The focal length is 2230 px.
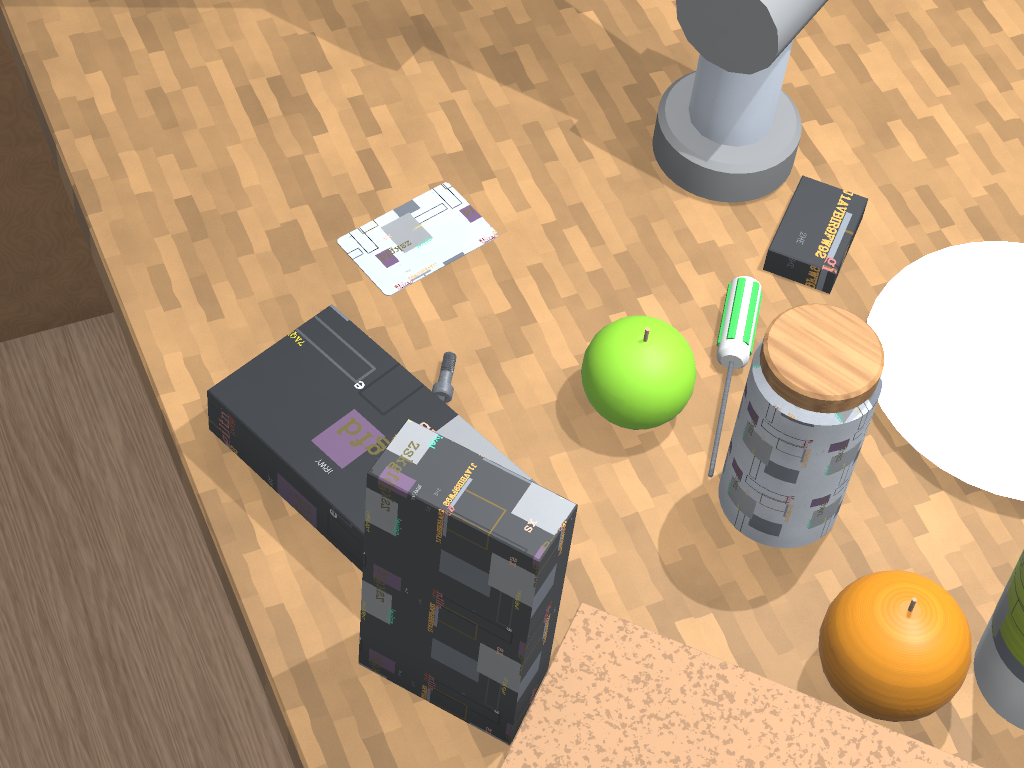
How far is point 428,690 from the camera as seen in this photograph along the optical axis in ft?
3.848

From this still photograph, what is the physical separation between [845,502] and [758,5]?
0.948 feet

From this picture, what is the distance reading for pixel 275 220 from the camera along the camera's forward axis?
1.374 metres

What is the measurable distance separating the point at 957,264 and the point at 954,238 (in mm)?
35

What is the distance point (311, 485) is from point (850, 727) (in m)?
0.315

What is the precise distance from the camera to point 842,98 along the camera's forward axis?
147.5cm

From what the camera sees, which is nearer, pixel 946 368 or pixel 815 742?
pixel 815 742

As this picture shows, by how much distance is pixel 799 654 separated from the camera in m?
1.218

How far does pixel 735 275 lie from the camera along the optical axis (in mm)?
1376

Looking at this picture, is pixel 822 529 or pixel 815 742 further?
pixel 822 529

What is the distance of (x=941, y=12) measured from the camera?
5.025ft

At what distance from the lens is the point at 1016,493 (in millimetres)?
1277

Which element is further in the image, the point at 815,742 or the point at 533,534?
the point at 815,742

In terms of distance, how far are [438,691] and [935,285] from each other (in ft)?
1.384

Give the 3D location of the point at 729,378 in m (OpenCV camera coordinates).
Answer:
(0.128, -0.003, 1.313)

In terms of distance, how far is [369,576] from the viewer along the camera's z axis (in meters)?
1.118

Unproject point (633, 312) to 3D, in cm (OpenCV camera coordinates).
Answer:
(7.4, -4.3, 135.2)
